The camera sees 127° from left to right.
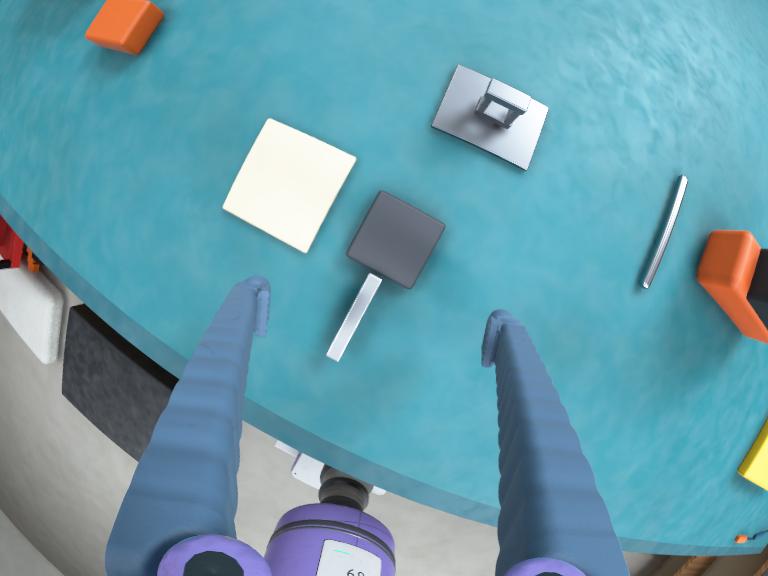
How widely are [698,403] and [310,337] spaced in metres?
0.638

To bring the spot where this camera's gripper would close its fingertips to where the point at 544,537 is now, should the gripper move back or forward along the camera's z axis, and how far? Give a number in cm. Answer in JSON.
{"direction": "back", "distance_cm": 24.8}

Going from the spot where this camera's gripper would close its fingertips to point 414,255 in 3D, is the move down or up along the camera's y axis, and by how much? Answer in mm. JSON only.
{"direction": "up", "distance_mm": 61}

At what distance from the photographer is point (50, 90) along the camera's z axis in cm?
35.0

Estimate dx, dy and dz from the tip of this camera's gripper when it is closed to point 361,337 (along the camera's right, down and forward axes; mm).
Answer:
(-20, 29, 88)

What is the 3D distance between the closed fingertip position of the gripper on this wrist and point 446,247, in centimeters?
12.5

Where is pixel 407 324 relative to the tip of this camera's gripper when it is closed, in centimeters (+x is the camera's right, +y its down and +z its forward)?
(3.2, 1.4, 8.4)

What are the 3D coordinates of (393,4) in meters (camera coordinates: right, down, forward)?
(0.012, -0.357, 0.332)

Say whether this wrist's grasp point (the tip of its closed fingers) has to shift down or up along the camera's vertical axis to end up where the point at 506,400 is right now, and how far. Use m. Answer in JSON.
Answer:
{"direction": "down", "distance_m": 0.028}

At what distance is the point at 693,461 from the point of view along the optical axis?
1.341ft

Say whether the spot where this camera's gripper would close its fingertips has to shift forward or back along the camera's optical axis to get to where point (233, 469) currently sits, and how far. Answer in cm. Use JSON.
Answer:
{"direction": "back", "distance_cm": 22.2}

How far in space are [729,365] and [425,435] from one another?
56.4 centimetres

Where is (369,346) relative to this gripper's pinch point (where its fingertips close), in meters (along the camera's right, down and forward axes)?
(-0.011, 0.040, 0.089)

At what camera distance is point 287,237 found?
0.371 meters

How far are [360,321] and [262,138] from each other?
23.7cm

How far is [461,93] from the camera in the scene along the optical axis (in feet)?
1.118

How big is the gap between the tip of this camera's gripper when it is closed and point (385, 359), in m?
0.106

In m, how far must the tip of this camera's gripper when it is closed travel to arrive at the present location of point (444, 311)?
0.109

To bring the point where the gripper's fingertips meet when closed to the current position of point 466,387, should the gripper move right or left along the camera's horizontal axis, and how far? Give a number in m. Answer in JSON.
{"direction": "right", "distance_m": 0.104}

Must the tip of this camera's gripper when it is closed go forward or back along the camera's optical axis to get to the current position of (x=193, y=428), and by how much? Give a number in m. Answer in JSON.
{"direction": "back", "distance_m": 0.226}
